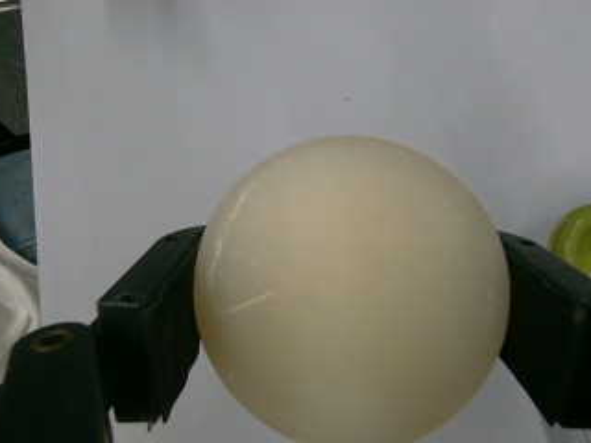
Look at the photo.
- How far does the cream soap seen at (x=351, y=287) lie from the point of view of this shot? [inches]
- Roughly 2.5 in from the viewpoint.
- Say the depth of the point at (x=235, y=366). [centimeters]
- The point at (x=235, y=366) sits about 6.7 cm away.
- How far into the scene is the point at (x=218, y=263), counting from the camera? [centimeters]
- The point at (x=218, y=263) sits about 7.0 cm away.
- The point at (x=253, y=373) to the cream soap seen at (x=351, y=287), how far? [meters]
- About 0.022 m, straight-line.
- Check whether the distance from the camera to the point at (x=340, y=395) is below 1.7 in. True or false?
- False.
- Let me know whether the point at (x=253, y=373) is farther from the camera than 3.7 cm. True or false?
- True.
